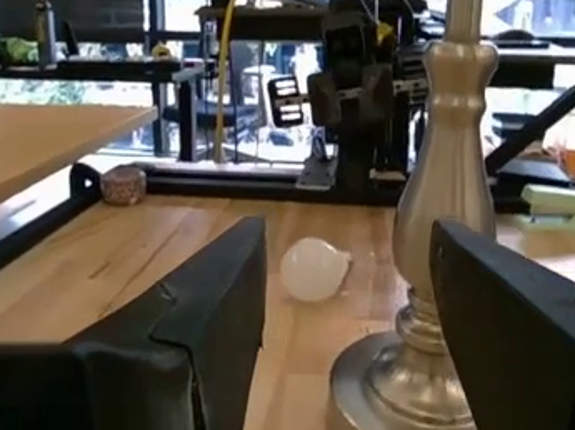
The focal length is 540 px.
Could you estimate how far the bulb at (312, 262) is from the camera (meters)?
About 0.508 m.
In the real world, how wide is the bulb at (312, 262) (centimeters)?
About 6.0 cm.
